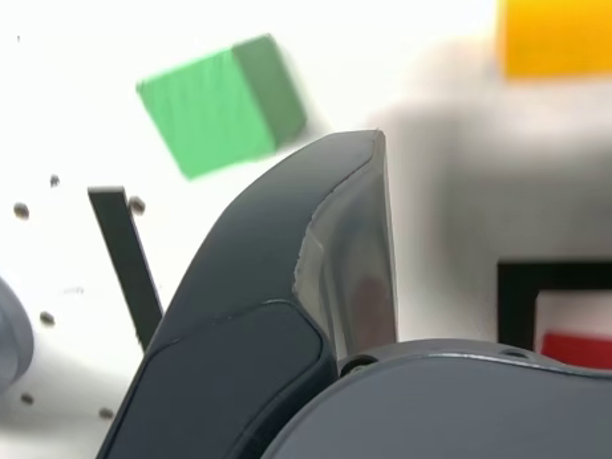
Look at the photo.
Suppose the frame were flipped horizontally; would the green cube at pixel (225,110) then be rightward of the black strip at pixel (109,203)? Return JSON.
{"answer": "no"}
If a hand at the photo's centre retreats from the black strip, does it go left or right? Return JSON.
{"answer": "right"}
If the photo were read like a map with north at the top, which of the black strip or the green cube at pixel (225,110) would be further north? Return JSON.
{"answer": "the green cube"}
